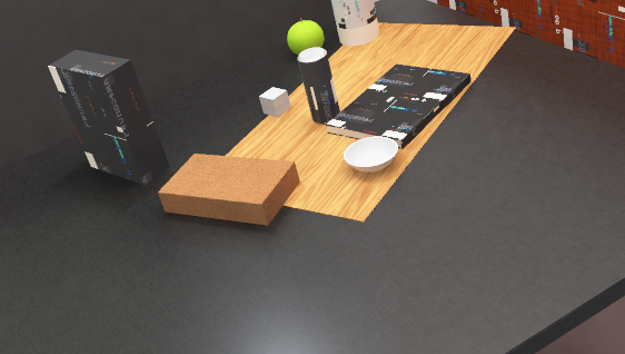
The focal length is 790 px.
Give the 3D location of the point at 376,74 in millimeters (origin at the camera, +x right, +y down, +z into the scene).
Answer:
(126, -203, 1558)

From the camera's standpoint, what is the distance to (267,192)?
121.8 cm

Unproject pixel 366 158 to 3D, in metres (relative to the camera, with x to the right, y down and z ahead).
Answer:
(0.089, -0.030, 1.307)

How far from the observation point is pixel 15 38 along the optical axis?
168.8cm

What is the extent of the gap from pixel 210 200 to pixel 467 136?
43.2cm

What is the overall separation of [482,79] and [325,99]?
29.2 centimetres

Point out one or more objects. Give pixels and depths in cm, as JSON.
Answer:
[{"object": "box", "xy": [110, 115], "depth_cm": 133.3}, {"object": "cube", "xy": [275, 101], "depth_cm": 148.3}, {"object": "can", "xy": [318, 85], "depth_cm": 138.8}]

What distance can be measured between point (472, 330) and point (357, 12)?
87.0 centimetres

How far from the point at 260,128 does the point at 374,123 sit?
230mm

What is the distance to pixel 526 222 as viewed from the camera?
3.609 ft

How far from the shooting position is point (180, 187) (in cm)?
128.3

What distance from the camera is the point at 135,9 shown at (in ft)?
5.89

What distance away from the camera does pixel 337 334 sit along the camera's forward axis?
99.8 cm

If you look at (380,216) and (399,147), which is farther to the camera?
(399,147)

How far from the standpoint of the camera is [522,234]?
1081mm

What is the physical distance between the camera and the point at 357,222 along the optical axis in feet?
3.87

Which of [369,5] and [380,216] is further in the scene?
[369,5]

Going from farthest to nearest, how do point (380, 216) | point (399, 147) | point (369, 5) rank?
point (369, 5) > point (399, 147) > point (380, 216)
